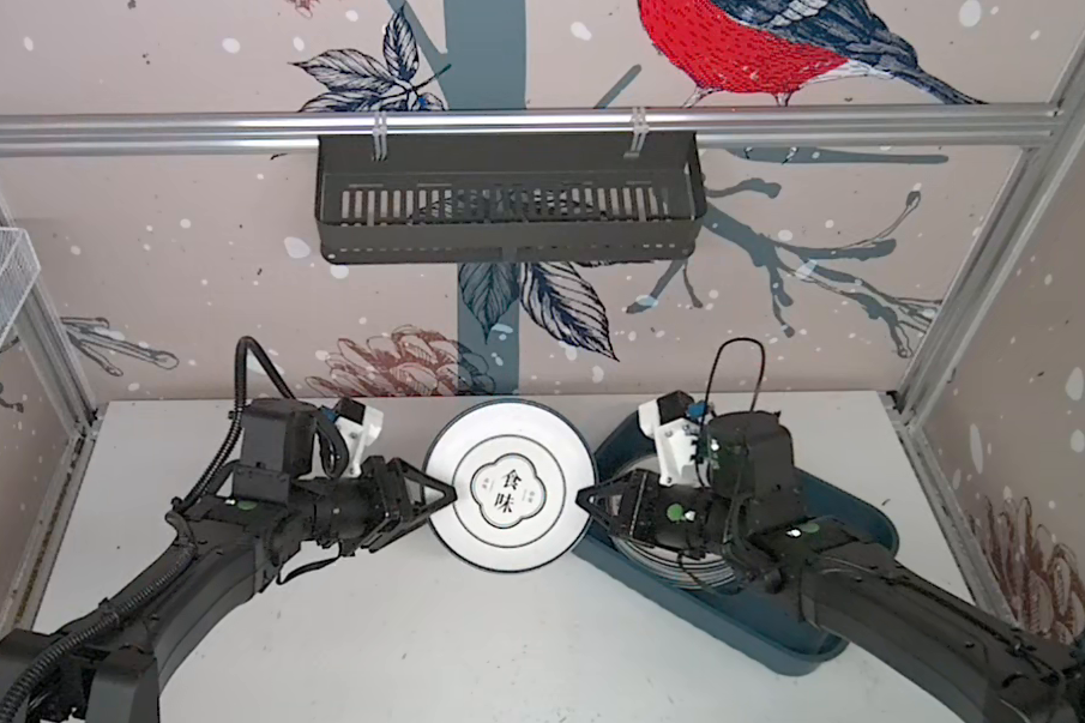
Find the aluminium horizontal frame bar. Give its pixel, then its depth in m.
(368, 134), 0.914 m
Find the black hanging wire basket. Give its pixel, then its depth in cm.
(384, 197), 95.4 cm
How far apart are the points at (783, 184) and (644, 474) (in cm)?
47.7
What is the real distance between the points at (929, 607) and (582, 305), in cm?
69.3
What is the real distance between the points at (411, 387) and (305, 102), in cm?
42.4
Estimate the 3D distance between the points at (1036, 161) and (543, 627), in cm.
75.2
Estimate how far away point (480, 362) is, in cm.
123.0
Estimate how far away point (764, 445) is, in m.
0.681
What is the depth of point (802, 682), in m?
0.952
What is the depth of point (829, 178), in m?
1.016
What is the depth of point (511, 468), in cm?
89.7
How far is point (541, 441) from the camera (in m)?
0.896
